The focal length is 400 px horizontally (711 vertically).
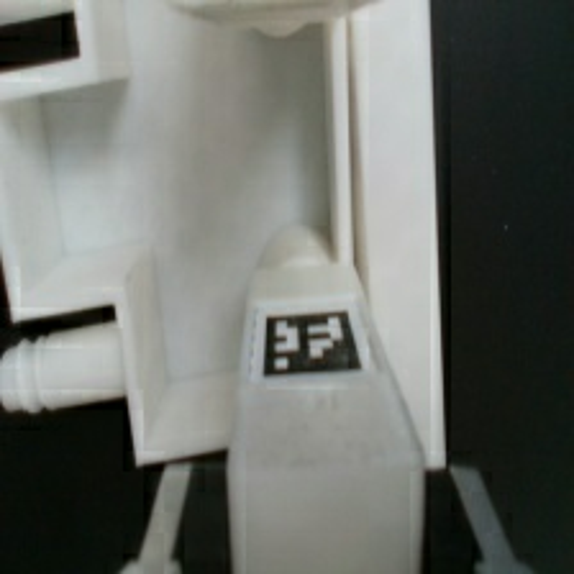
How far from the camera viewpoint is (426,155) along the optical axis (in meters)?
0.12

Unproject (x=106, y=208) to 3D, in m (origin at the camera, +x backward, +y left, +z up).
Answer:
(-0.144, 0.065, 0.015)

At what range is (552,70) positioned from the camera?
0.14 metres

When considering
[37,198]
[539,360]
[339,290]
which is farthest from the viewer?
[539,360]

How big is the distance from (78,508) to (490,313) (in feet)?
0.55

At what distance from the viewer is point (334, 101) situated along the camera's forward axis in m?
0.12

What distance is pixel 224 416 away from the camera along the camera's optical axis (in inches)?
5.34

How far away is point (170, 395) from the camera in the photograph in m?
0.15

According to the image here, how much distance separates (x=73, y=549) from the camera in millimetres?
167

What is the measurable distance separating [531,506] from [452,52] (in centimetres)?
11.1

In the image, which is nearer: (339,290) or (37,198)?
(339,290)

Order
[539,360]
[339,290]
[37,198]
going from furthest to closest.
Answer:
[539,360] → [37,198] → [339,290]

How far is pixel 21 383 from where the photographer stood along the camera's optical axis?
136mm

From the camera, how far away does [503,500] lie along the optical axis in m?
0.17

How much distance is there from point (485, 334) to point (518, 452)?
34 mm

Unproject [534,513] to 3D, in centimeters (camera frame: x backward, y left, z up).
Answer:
(-17.0, -10.2, -5.4)

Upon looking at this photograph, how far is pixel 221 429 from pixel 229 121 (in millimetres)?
59

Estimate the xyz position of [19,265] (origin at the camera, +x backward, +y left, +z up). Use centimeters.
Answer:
(-12.2, 8.2, 0.3)

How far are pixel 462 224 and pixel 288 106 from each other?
6.9 cm

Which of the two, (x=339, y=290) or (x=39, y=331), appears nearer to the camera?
(x=339, y=290)

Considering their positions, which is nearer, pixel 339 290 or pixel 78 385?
pixel 339 290

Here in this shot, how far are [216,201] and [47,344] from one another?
0.06 meters

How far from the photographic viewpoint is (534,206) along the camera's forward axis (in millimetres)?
149
